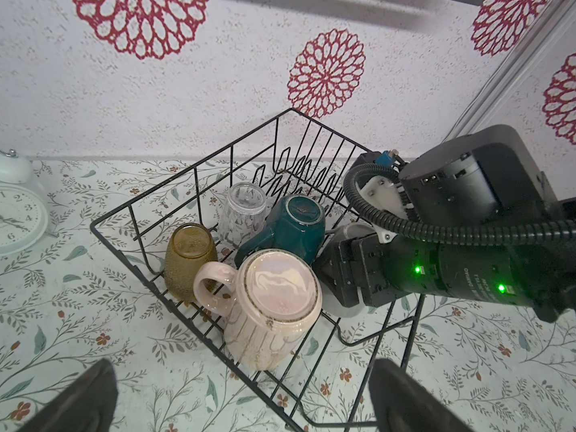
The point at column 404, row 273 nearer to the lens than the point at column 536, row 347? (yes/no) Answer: yes
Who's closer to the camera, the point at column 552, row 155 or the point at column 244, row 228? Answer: the point at column 244, row 228
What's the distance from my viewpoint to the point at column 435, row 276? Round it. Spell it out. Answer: twenty-three centimetres
